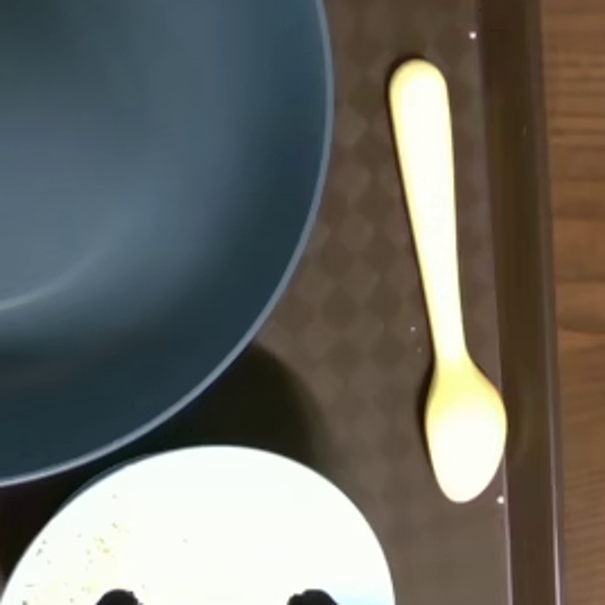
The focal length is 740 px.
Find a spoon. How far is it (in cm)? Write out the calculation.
Location: (466, 423)
Opposite edges: (427, 64), (473, 497)
Span in pixels = √((473 - 427)² + (497 - 64)²) = 435 px
True span ≈ 15.8 cm
Distance from the camera = focal length · true span / span in pixels = 740 · 15.8 / 435 = 26.9 cm
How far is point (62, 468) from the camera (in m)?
0.188
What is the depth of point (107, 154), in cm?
23.1
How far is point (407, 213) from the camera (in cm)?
26.4
